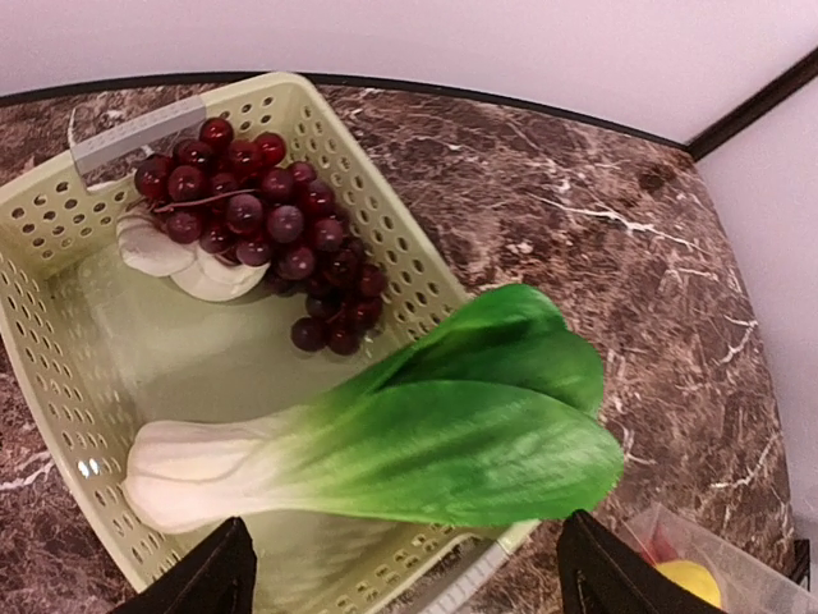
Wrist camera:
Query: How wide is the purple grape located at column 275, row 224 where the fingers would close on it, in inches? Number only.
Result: 0.8
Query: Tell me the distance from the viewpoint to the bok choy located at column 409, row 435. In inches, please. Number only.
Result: 6.5
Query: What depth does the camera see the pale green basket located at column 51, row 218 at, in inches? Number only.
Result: 7.5
